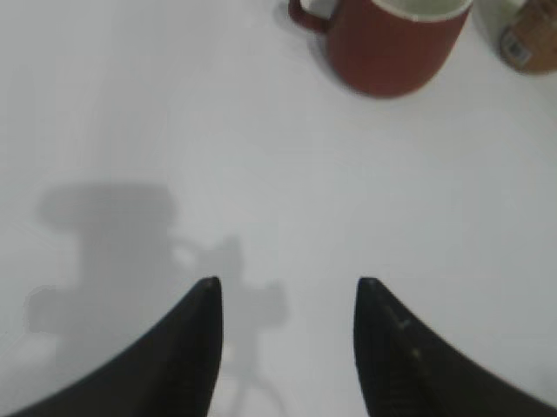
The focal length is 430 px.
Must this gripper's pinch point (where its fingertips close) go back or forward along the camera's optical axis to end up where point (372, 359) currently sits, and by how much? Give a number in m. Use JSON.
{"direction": "back", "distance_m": 0.019}

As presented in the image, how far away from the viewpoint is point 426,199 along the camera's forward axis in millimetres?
301

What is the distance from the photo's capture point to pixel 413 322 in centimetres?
9.2

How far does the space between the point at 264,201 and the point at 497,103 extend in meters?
0.202

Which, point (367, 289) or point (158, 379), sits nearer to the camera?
point (158, 379)

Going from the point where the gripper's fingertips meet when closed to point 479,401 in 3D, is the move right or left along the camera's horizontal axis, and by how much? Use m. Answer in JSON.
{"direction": "right", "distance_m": 0.027}

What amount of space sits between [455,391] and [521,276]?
0.835 ft

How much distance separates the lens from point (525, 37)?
1.077 ft

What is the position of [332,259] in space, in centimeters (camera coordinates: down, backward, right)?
(4.3, -27.9, 3.5)

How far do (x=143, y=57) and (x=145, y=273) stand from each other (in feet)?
0.550

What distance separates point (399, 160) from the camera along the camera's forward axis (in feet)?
1.022

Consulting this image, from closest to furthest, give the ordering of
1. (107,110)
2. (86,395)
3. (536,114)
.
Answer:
1. (86,395)
2. (107,110)
3. (536,114)

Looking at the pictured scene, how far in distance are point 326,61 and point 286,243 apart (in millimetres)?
156

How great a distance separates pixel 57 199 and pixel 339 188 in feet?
0.615

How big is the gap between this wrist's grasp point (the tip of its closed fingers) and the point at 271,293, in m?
0.150

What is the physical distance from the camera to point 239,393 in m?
0.245

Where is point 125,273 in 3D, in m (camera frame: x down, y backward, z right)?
(0.049, -0.266, -0.094)

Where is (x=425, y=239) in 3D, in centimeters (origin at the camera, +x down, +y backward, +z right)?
(3.1, -28.9, 9.8)

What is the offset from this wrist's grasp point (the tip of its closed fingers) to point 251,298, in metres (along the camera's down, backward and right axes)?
(0.030, -0.145, -0.019)

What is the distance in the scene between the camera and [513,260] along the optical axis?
288mm

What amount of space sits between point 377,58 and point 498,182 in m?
0.125

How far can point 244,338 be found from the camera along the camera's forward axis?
256mm

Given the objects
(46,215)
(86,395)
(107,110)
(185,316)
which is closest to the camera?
(86,395)

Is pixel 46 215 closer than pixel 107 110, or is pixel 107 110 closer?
pixel 46 215

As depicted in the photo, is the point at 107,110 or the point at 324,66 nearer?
the point at 107,110

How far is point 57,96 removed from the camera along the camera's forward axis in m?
0.311

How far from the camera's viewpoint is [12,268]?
0.262 meters
